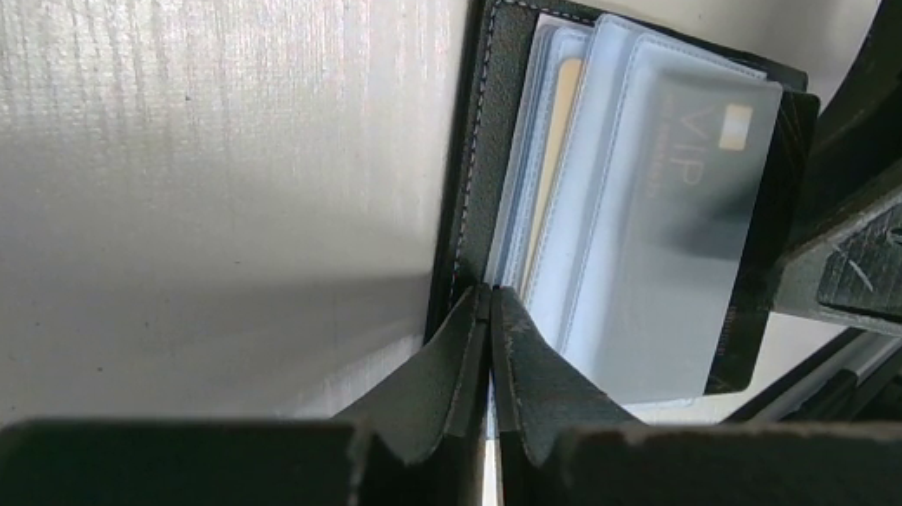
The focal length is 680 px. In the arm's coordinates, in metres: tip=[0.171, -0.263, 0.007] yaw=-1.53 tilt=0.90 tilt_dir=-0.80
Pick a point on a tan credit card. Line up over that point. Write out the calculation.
Tan credit card: pixel (568, 84)
Spot straight below the gripper: (476, 294)
Gap right in the image ≈ 0.020 m
Gap up in the image ≈ 0.045 m
Image right, in the arm's axes = (cos(yaw), sin(yaw)) = (cos(-1.53), sin(-1.53)) = (0.041, -0.999)
Image up, in the arm's axes = (-sin(yaw), cos(yaw)) = (0.999, 0.041)
Move = gap right × image right + gap up × image up = 0.020 × (0.041, -0.999) + 0.045 × (0.999, 0.041) = (0.046, -0.018) m
New position = tip + move = (0.171, -0.263) + (0.046, -0.018) = (0.217, -0.281) m
Distance to move = √(0.046² + (-0.018)²) = 0.049 m
Already lined up (within 0.02 m)? 0.049 ≥ 0.02, so no
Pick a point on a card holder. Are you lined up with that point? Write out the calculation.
Card holder: pixel (502, 26)
Spot straight below the gripper: (476, 294)
Gap right in the image ≈ 0.003 m
Gap up in the image ≈ 0.058 m
Image right, in the arm's axes = (cos(yaw), sin(yaw)) = (cos(-1.53), sin(-1.53)) = (0.041, -0.999)
Image up, in the arm's axes = (-sin(yaw), cos(yaw)) = (0.999, 0.041)
Move = gap right × image right + gap up × image up = 0.003 × (0.041, -0.999) + 0.058 × (0.999, 0.041) = (0.058, -0.001) m
New position = tip + move = (0.171, -0.263) + (0.058, -0.001) = (0.229, -0.264) m
Distance to move = √(0.058² + (-0.001)²) = 0.058 m
Lined up (within 0.02 m)? 0.058 ≥ 0.02, so no
